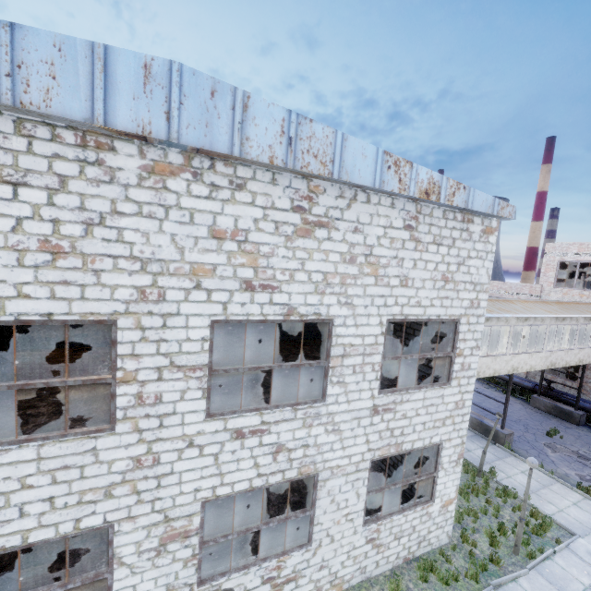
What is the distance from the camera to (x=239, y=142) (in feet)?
17.7

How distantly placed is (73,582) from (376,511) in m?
9.21

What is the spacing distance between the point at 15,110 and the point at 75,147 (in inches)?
30.0

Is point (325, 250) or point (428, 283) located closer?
point (325, 250)

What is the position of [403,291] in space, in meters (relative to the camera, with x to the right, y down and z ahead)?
(2.87, -0.11, 7.88)

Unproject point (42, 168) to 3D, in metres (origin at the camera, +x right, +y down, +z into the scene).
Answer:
(-3.91, -1.96, 4.57)

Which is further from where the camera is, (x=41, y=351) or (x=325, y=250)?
(x=41, y=351)

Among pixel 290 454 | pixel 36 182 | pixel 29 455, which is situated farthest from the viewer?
pixel 290 454

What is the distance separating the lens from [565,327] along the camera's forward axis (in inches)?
903

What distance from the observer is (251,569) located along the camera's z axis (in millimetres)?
7102

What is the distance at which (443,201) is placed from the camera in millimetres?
7645

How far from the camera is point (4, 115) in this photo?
4.32 m

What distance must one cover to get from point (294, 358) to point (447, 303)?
293 inches

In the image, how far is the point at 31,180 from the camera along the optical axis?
179 inches

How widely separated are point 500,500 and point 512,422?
29.3 ft

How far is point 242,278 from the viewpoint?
19.9 ft

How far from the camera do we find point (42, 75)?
4.21 m

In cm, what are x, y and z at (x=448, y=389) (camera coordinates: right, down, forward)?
(474, 291, 916)

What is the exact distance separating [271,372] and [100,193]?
28.9 feet

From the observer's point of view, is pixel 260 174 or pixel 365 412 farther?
pixel 365 412

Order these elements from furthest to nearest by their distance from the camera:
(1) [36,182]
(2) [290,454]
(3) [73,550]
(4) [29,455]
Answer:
(3) [73,550]
(2) [290,454]
(4) [29,455]
(1) [36,182]

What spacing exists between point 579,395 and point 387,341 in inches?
598

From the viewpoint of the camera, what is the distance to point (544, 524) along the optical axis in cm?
1116
